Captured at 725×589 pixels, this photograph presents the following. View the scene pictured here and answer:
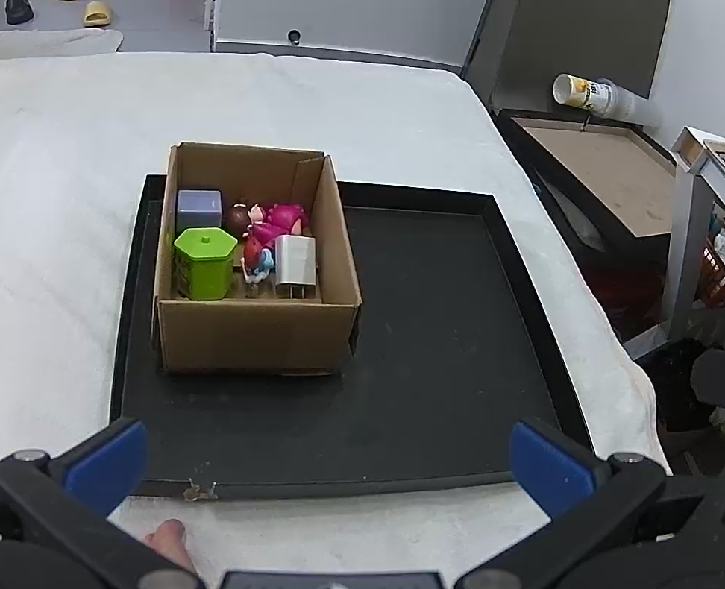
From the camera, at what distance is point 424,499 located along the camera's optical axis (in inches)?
16.92

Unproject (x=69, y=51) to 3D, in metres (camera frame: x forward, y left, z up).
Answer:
(1.540, 0.961, 0.811)

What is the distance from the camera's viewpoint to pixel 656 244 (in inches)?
28.25

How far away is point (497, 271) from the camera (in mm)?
622

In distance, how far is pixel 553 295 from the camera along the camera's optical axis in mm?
608

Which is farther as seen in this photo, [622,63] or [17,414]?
[622,63]

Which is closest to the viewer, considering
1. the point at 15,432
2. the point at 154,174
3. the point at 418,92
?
the point at 15,432

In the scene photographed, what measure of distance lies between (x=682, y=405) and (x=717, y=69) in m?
0.658

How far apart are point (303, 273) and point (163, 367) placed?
0.499 ft

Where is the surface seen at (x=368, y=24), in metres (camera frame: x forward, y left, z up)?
(1.753, -0.028, 0.924)

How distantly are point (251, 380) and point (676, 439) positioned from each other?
767 millimetres

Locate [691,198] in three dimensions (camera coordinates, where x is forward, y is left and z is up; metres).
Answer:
(0.555, -0.380, 0.109)

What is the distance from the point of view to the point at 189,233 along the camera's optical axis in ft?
1.573

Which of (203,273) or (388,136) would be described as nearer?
(203,273)

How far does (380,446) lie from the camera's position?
1.463 ft

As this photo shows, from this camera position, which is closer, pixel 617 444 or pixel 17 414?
pixel 17 414

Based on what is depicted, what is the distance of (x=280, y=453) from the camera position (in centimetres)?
42.1

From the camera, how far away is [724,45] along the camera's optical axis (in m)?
0.852

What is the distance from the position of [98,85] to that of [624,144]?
982 mm

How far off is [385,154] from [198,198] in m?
0.300

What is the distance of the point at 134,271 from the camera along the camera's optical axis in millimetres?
496

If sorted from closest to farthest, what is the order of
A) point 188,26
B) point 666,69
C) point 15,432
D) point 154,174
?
point 15,432, point 154,174, point 666,69, point 188,26

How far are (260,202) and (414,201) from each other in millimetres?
186
